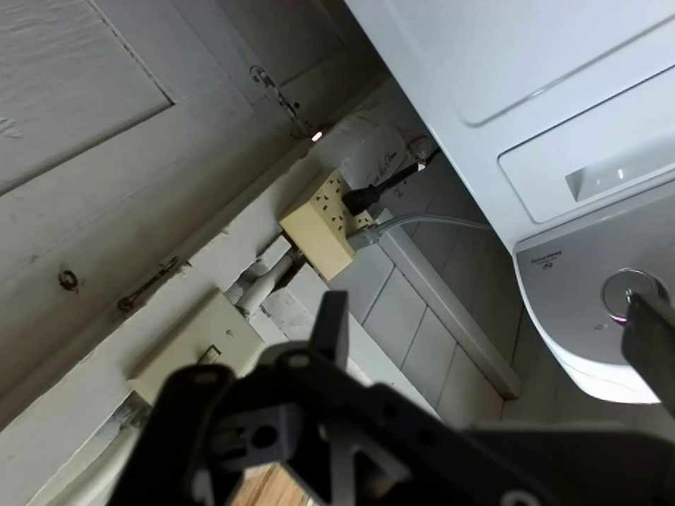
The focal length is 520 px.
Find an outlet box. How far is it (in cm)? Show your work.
Pixel: (319, 222)
Endpoints: (304, 192), (354, 255)
Span in pixels = √((354 − 304)² + (255 − 192)²) = 80 px
Physical span ≈ 8.8 cm
Distance = focal length × physical span ÷ span in pixels = 520 × 8.8 ÷ 80 = 57.2 cm
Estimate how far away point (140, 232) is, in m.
0.490
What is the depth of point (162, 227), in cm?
51.2
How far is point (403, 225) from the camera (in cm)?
82.4
